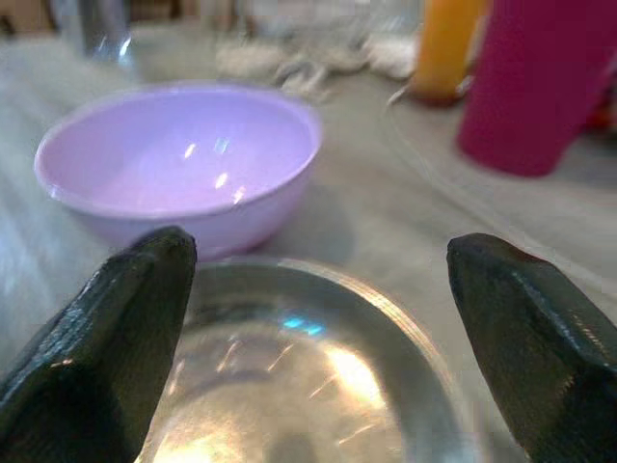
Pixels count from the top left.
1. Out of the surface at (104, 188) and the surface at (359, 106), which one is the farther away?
the surface at (359, 106)
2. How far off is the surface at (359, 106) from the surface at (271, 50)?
~14.5cm
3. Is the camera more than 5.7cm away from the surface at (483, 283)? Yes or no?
yes
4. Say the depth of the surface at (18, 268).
~21.9cm
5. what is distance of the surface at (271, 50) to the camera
~46.7cm
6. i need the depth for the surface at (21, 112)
~39.2cm
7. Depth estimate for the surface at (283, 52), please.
~45.6cm
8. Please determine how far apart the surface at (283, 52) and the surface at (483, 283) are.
~43.9cm
